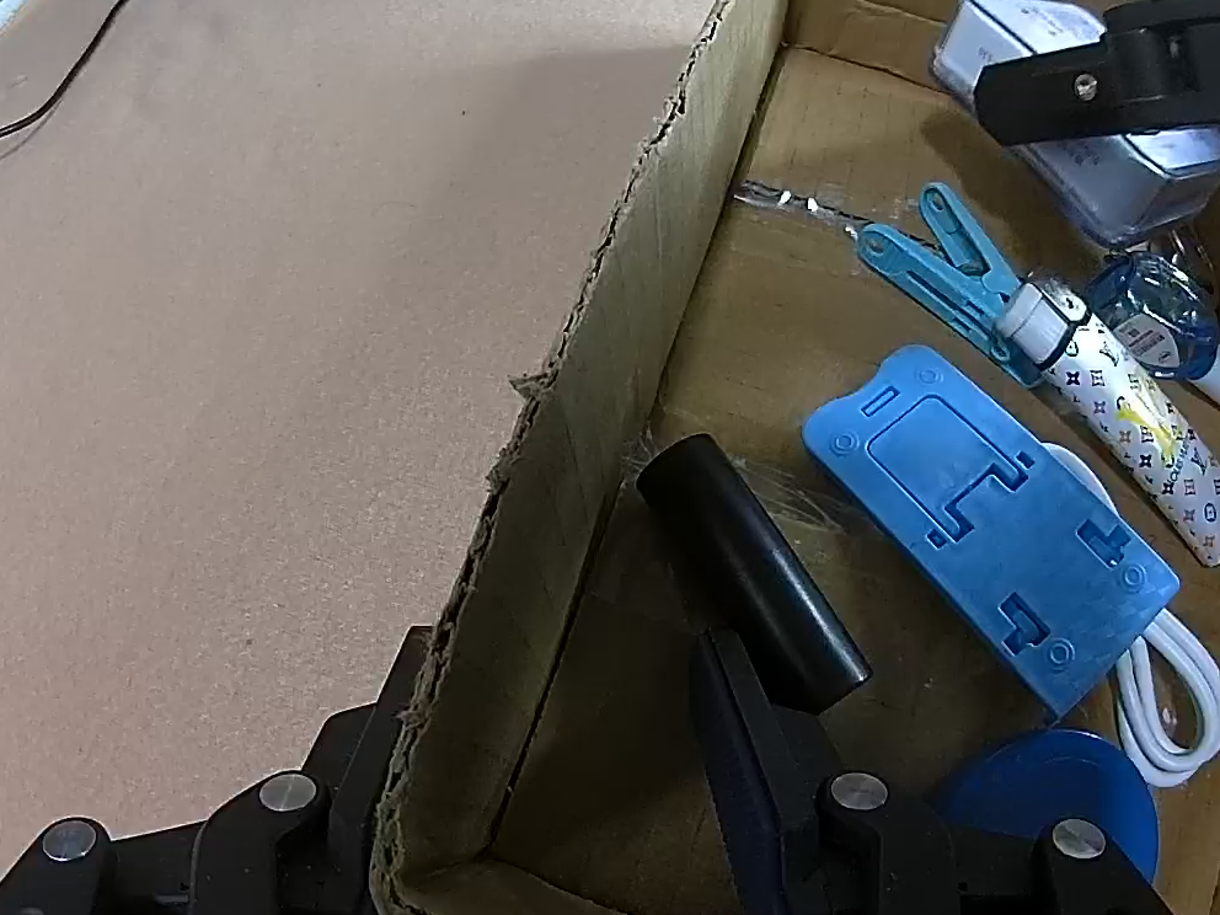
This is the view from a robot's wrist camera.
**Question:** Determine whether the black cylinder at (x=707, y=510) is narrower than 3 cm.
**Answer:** Yes

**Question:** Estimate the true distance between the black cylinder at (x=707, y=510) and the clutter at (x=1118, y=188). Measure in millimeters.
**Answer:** Best guess: 114 mm.

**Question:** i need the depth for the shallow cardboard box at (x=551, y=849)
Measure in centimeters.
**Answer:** Close to 11.4 cm.

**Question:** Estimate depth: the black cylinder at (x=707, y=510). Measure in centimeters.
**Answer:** Around 12.5 cm.

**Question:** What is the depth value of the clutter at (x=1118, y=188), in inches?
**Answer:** Depth: 4.9 in.

